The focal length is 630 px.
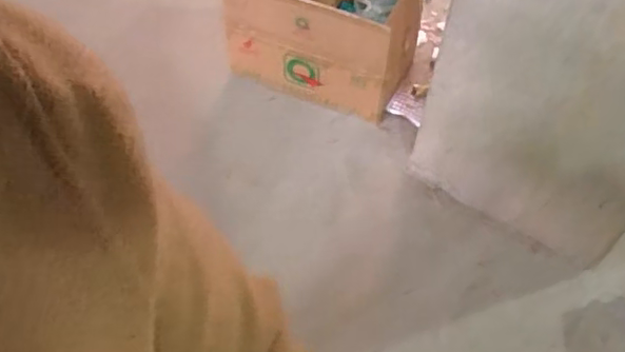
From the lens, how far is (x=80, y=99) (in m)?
0.198

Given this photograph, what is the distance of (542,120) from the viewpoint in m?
1.106

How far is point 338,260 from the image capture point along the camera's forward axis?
1.326m

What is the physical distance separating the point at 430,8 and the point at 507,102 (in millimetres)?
705

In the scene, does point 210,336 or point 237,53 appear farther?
point 237,53

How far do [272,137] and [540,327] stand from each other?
2.362 ft

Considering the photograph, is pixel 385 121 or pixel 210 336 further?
pixel 385 121

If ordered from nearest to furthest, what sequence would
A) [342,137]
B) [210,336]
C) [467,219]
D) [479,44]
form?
[210,336] < [479,44] < [467,219] < [342,137]

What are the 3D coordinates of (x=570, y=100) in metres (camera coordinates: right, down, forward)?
(0.433, -0.126, 1.031)

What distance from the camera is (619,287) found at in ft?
4.020

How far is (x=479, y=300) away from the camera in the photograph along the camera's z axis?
1246mm

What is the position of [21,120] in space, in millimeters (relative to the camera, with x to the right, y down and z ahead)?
(-80, -16, 181)

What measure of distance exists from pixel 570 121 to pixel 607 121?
6.5cm

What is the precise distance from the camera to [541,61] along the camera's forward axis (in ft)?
3.309

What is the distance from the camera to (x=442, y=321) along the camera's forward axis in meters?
1.219

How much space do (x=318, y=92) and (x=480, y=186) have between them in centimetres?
43.0

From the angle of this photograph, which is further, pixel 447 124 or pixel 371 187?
pixel 371 187

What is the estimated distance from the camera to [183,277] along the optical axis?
0.267 m

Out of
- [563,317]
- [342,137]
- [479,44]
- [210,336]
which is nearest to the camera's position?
[210,336]

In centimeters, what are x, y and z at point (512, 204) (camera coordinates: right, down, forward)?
(42.2, 6.1, 131.5)

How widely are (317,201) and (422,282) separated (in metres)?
0.302

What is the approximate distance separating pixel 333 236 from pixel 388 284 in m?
0.167

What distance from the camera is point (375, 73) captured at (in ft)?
4.466
